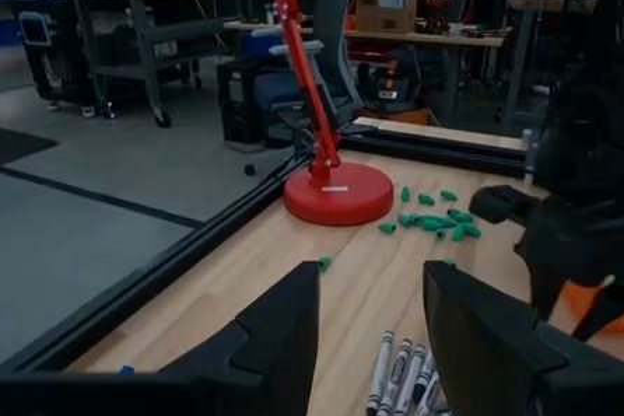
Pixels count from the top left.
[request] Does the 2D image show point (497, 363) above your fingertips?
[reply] no
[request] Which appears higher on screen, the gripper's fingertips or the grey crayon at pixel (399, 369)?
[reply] the gripper's fingertips
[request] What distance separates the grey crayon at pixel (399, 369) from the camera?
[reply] approximately 13.7 inches
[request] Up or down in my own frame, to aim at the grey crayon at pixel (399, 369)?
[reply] down
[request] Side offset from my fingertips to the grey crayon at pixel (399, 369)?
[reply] 1.4 inches right
